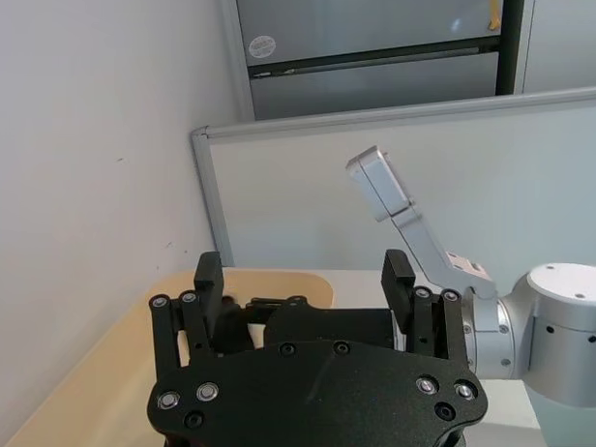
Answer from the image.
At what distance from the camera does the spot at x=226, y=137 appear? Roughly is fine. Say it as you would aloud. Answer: seven hundred forty-four millimetres
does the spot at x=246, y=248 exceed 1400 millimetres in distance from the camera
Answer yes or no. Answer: no
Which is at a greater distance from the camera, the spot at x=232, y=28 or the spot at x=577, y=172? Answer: the spot at x=232, y=28
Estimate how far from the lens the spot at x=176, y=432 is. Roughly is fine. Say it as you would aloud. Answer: ninety-seven millimetres
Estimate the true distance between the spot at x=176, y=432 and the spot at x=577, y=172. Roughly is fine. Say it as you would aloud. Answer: seven hundred ninety-six millimetres
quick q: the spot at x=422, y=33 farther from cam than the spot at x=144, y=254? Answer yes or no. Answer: yes
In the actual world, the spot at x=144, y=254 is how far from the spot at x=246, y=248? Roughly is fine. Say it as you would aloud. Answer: two hundred forty-eight millimetres
